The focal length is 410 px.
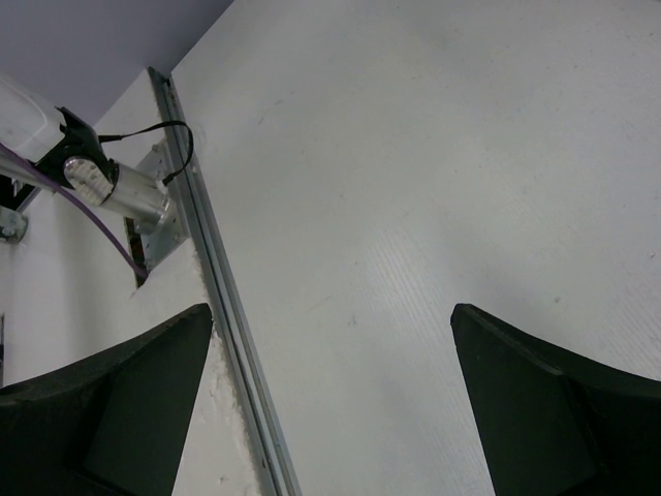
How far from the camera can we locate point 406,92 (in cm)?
40.8

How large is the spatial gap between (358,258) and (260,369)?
154mm

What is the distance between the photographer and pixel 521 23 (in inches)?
14.15

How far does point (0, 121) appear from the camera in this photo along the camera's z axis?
40.0 centimetres

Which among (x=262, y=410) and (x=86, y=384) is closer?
(x=86, y=384)

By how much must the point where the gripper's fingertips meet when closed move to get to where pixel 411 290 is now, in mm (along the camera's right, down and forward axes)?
(67, 11, 201)

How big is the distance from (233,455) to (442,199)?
0.316m

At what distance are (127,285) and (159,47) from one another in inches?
16.52

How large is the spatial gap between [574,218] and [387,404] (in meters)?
0.204

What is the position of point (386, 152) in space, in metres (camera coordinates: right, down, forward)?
(0.050, -0.097, 0.401)

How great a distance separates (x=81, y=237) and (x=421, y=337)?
0.638 metres

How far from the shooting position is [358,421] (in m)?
0.345

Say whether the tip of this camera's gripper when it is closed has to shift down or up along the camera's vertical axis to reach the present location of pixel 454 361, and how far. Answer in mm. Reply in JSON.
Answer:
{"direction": "down", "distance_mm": 62}

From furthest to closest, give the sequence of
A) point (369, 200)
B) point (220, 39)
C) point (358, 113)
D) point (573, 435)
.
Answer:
point (220, 39) → point (358, 113) → point (369, 200) → point (573, 435)

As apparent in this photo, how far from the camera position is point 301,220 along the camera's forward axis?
0.439 metres

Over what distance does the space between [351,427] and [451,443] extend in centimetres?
8.7

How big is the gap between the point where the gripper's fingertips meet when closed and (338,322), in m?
0.236

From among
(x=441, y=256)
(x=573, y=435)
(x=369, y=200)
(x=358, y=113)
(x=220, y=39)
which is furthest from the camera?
(x=220, y=39)

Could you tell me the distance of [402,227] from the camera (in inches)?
14.60

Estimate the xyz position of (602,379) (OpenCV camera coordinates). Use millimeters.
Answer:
(51, 24, 76)

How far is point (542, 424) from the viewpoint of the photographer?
0.086 metres

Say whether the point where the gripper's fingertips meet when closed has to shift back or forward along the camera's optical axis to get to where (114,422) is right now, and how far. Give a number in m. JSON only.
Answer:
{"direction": "back", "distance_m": 0.064}

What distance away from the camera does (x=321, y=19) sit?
51.0 cm

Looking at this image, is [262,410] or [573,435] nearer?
[573,435]

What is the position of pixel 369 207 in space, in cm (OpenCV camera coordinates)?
(3.3, -4.2, 39.6)

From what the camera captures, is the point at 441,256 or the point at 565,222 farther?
the point at 441,256

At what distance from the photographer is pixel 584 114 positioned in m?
0.311
